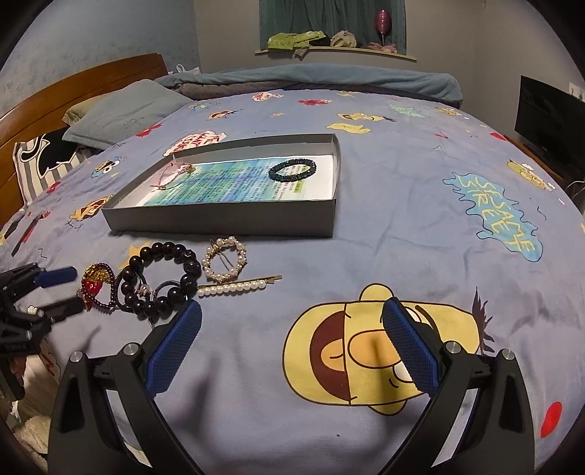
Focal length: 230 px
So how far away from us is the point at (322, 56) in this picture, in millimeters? 1660
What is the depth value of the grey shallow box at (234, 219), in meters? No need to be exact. 0.19
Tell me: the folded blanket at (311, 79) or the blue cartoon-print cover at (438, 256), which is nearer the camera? blue cartoon-print cover
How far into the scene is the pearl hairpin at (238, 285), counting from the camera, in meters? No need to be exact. 0.16
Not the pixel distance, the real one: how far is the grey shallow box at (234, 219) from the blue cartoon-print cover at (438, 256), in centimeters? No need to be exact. 17
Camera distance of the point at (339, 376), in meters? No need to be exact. 0.11
